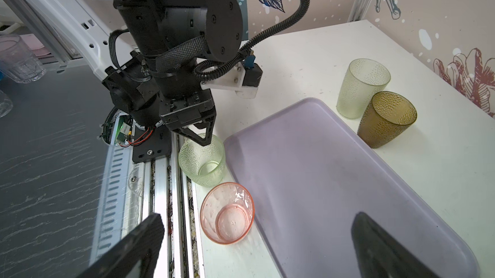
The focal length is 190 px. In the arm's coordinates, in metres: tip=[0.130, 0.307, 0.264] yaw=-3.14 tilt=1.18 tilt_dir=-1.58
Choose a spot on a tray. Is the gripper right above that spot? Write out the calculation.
Tray: pixel (314, 177)
Where the gripper would land: (253, 267)
Offset right in the image ≈ 0.116 m
Offset up in the image ≈ 0.128 m
Image right, in the arm's axes = (cos(yaw), sin(yaw)) = (cos(-3.14), sin(-3.14)) = (-1.000, -0.002)
Image up, in the arm's axes = (-sin(yaw), cos(yaw)) = (0.002, -1.000)
Move = offset right * image right + offset up * image up = 0.116 * (-1.000, -0.002) + 0.128 * (0.002, -1.000) = (-0.116, -0.128) m
New position = tip + move = (0.130, 0.307) + (-0.116, -0.128) = (0.014, 0.179) m
Distance to move = sqrt((-0.116)^2 + (-0.128)^2) = 0.173 m
Lined up (within 0.02 m)? 0.173 >= 0.02, so no
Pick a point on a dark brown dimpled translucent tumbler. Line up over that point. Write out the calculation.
Dark brown dimpled translucent tumbler: pixel (391, 113)
Where the gripper would land: (253, 267)
Offset right in the image ≈ 0.278 m
Offset up in the image ≈ 0.229 m
Image right, in the arm's axes = (cos(yaw), sin(yaw)) = (cos(-3.14), sin(-3.14)) = (-1.000, -0.002)
Image up, in the arm's axes = (-sin(yaw), cos(yaw)) = (0.002, -1.000)
Move = offset right * image right + offset up * image up = 0.278 * (-1.000, -0.002) + 0.229 * (0.002, -1.000) = (-0.278, -0.230) m
New position = tip + move = (0.130, 0.307) + (-0.278, -0.230) = (-0.148, 0.077) m
Distance to move = sqrt((-0.278)^2 + (-0.230)^2) = 0.361 m
Lined up already (within 0.02 m)? 0.361 >= 0.02, so no
